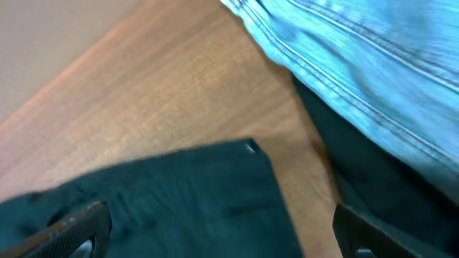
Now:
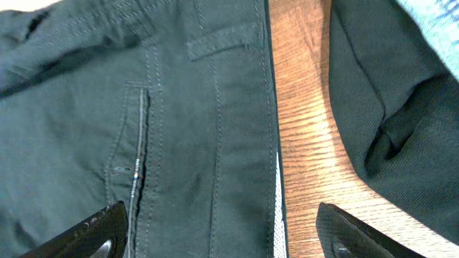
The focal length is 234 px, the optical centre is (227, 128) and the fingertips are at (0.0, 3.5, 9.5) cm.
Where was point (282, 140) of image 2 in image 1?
out of view
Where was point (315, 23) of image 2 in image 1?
[319, 176]
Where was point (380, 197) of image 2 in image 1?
out of view
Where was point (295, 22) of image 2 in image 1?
[302, 177]
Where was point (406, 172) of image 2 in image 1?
out of view
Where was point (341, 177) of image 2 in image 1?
out of view
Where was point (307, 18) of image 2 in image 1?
[311, 172]
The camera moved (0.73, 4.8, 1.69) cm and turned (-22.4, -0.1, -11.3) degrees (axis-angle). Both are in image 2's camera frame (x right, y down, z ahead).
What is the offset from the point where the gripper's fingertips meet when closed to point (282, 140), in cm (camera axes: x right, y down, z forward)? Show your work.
Same point in image 1: out of view, so can't triangulate
Depth ≈ 15.2 cm
Right of the camera = (x − centre x) × depth ÷ focal length = (282 − 227) × 15.2 ÷ 234 = 3.6 cm
Down from the camera = (y − centre y) × depth ÷ focal length = (140 − 128) × 15.2 ÷ 234 = 0.8 cm
Offset = (right, down, depth) − fingertips = (3.6, 0.8, 15.2) − (0.0, 3.5, 9.5) = (3.6, -2.7, 5.7) cm
Would the fingertips close on that exact spot? no
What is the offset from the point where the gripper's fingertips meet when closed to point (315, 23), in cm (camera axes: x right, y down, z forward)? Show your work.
Same point in image 1: (319, 176)
Lens distortion: small
Without the rotation = (319, 176) rotated by (22.4, 0.1, 11.3) degrees = (316, 101)
Shift in y = 101 − 23 = 78 px
Pixels from centre = 101 − 128 = -27 px
Depth = (focal length × move down − pixels from centre × move ahead) ÷ shift = (234 × 4.8 − (-27) × 1.69) ÷ 78 = (1123.2 − (-45.63)) ÷ 78 = 1168.83 ÷ 78 = 15.0 cm
Right of the camera = (x − centre x) × depth ÷ focal length = (315 − 227) × 15.0 ÷ 234 = 5.6 cm
Down from the camera = (y − centre y) × depth ÷ focal length = (23 − 128) × 15.0 ÷ 234 = -6.7 cm
Offset = (right, down, depth) − fingertips = (5.6, -6.7, 15.0) − (0.0, 3.5, 9.5) = (5.6, -10.2, 5.5) cm
Would the fingertips close on that exact spot? no
